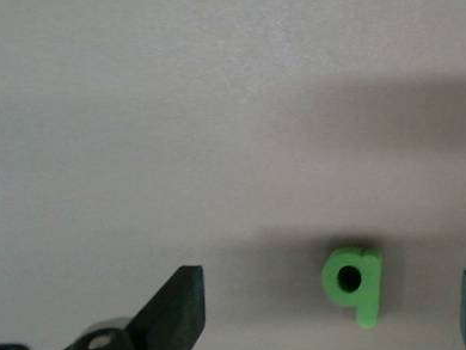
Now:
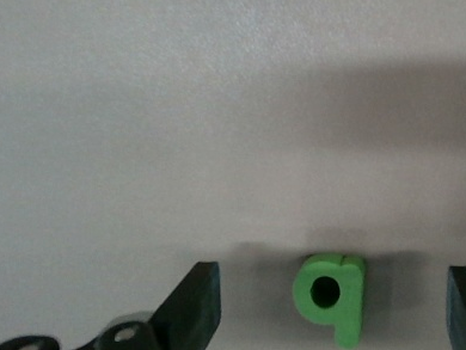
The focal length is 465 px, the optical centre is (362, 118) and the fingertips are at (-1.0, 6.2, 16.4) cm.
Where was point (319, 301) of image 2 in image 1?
[344, 287]
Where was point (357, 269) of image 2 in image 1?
[376, 258]
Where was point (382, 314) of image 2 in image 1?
[397, 297]
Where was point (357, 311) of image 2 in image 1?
[377, 294]
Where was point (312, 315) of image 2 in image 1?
[337, 298]
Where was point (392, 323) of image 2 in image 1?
[406, 304]
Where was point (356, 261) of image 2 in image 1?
[375, 251]
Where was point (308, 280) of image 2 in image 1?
[334, 269]
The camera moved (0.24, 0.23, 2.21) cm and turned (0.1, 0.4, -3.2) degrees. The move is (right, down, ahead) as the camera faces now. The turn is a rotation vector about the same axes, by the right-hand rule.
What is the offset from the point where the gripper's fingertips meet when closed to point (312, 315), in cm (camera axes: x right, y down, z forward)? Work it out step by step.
Same point in image 1: (337, 298)
Lens distortion: small
With the camera's turn undone = (337, 298) rotated by (-0.1, -0.4, 3.2) degrees = (324, 297)
Parallax in y = 297 − 315 = -18 px
Pixels from centre = 297 − 118 = 179 px
Depth = (focal length × move down − pixels from centre × move ahead) ÷ parallax = (465 × 0.23 − 179 × 2.21) ÷ (-18) = (106.95 − 395.59) ÷ (-18) = -288.64 ÷ (-18) = 16.0 cm
Right of the camera = (x − centre x) × depth ÷ focal length = (312 − 362) × 16.0 ÷ 465 = -1.7 cm
Down from the camera = (y − centre y) × depth ÷ focal length = (315 − 118) × 16.0 ÷ 465 = 6.8 cm
Offset = (right, down, depth) − fingertips = (-1.7, 6.8, 16.0) − (-1.0, 6.2, 16.4) = (-0.7, 0.6, -0.4) cm
Between the fingers? yes
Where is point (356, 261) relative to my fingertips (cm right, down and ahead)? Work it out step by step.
Same point in image 1: (375, 251)
Lens distortion: small
With the camera's turn undone = (375, 251) rotated by (-0.1, -0.4, 3.2) degrees = (364, 252)
Parallax in y = 252 − 261 = -9 px, too small to triangulate
Estimated depth ≈ 16.3 cm
Right of the camera = (x − centre x) × depth ÷ focal length = (356 − 362) × 16.3 ÷ 465 = -0.2 cm
Down from the camera = (y − centre y) × depth ÷ focal length = (261 − 118) × 16.3 ÷ 465 = 5.0 cm
Offset = (right, down, depth) − fingertips = (-0.2, 5.0, 16.3) − (-1.0, 6.2, 16.4) = (0.8, -1.2, -0.1) cm
Between the fingers? maybe
